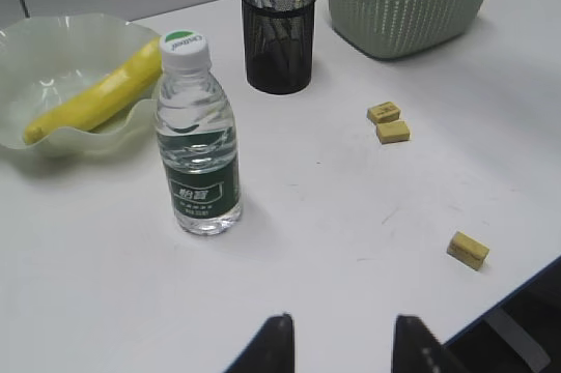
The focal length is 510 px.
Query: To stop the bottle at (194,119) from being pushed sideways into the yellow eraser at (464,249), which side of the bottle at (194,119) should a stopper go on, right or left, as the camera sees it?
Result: Right.
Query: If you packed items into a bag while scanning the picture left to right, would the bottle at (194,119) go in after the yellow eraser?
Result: No.
